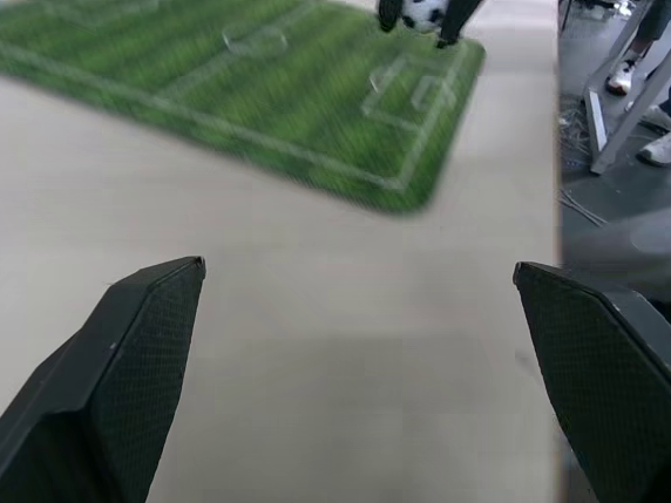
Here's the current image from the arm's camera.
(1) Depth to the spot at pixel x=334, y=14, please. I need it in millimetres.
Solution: About 294 millimetres.
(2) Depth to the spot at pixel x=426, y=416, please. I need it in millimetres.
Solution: About 110 millimetres.
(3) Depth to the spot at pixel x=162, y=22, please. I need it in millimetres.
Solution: About 245 millimetres.
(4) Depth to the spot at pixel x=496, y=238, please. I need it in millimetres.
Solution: About 159 millimetres.
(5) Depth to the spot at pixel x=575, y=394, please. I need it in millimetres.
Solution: About 80 millimetres.
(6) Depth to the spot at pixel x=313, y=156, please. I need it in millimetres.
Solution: About 174 millimetres.
